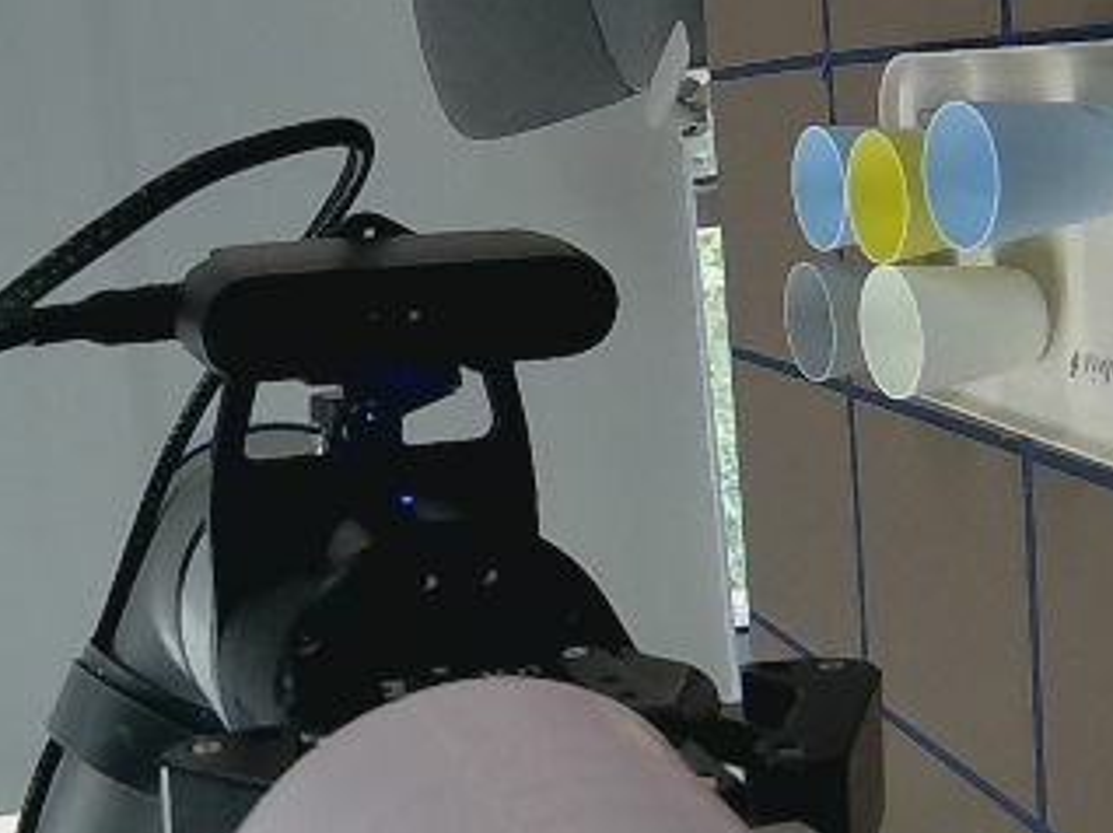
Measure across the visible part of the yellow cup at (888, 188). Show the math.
Actual size: about 7.5 cm
Edge pixels: (875, 129), (905, 259)
Apparent size = sqrt((905 - 875)^2 + (259 - 129)^2) = 133 px
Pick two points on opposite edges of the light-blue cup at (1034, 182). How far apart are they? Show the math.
Actual size: about 6.5 cm
Edge pixels: (1034, 103), (1034, 232)
Apparent size = 232 - 103 = 129 px
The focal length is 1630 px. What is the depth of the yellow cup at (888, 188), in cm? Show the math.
Distance = focal length * actual size / apparent size = 1630 * 7.5 / 133 = 91.9 cm
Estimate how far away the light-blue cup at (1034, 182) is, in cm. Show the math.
Distance = focal length * actual size / apparent size = 1630 * 6.5 / 129 = 82.1 cm
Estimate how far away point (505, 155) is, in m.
2.118
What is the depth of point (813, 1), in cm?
116.7
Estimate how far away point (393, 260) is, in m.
0.321
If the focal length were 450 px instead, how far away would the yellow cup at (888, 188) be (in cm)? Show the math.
Distance = focal length * actual size / apparent size = 450 * 7.5 / 133 = 25.4 cm
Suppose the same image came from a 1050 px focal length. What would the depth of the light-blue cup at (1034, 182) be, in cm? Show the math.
Distance = focal length * actual size / apparent size = 1050 * 6.5 / 129 = 52.9 cm
